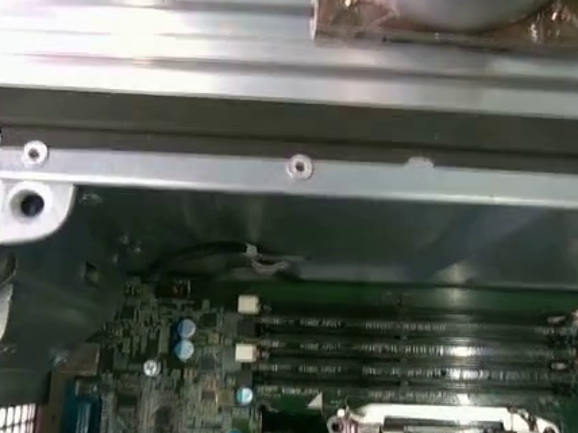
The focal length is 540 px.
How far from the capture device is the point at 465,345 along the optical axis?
9.71 inches

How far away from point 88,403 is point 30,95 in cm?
16.3

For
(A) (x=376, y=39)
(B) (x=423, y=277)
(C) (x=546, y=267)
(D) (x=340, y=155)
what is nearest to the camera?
(D) (x=340, y=155)

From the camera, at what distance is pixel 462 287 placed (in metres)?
0.25

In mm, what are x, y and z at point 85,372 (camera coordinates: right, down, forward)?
(-81, 62, 207)

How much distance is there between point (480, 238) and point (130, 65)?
8.07 inches

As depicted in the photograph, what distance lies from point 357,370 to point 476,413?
0.06 meters

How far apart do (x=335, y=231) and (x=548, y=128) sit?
87 mm

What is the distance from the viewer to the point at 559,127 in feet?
0.36

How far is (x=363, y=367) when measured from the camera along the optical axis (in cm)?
24.1

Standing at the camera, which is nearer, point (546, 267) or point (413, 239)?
point (413, 239)

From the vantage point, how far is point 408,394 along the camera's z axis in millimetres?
239

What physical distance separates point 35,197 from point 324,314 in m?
0.17

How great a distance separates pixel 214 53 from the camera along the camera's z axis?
0.30 meters

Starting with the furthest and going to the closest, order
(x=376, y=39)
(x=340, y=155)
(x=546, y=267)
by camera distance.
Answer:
(x=376, y=39)
(x=546, y=267)
(x=340, y=155)

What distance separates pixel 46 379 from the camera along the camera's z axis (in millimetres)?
198

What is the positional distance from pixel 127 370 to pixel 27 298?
12.4cm

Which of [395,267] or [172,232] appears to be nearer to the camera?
[172,232]

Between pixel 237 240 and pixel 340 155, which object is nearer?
pixel 340 155

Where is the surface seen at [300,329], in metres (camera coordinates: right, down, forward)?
(0.005, 0.052, 0.242)

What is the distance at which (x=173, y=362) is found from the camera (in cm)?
23.6

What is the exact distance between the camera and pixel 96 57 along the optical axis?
287mm

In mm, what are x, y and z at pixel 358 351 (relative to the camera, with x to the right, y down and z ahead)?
(31, 61, 242)
